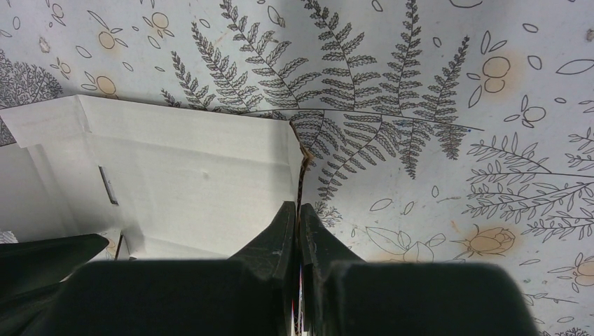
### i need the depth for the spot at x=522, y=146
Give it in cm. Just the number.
12.2

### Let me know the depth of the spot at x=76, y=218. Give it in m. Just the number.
0.210

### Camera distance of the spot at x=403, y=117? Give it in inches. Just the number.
5.0

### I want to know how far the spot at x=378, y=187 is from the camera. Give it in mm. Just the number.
148

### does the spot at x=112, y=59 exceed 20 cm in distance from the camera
Nope.

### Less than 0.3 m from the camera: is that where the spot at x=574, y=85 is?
Yep.

